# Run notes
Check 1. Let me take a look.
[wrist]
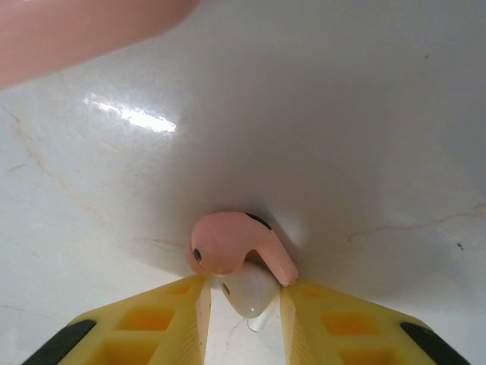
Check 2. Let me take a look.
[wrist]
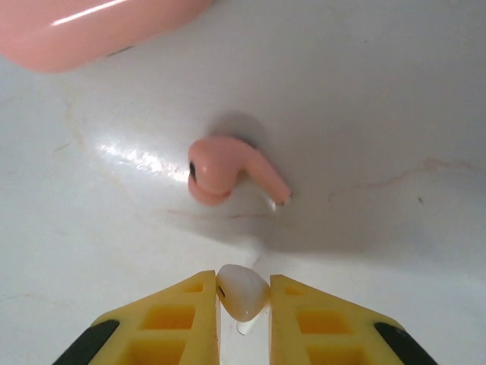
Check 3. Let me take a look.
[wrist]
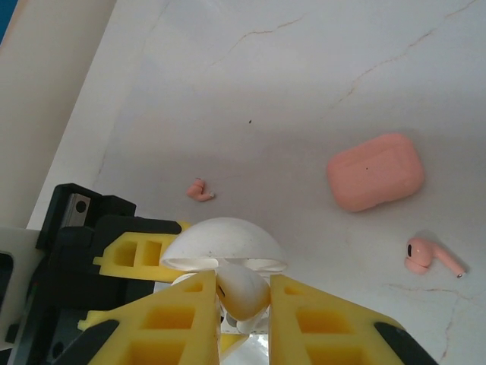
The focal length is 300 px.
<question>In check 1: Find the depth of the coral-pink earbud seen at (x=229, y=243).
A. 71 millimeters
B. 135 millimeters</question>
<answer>A</answer>
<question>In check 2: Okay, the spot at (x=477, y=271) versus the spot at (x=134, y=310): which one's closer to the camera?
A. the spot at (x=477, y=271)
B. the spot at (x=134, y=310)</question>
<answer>B</answer>
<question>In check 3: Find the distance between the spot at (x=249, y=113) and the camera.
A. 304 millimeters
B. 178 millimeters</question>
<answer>A</answer>
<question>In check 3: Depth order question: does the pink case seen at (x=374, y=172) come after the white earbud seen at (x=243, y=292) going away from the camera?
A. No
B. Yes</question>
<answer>B</answer>
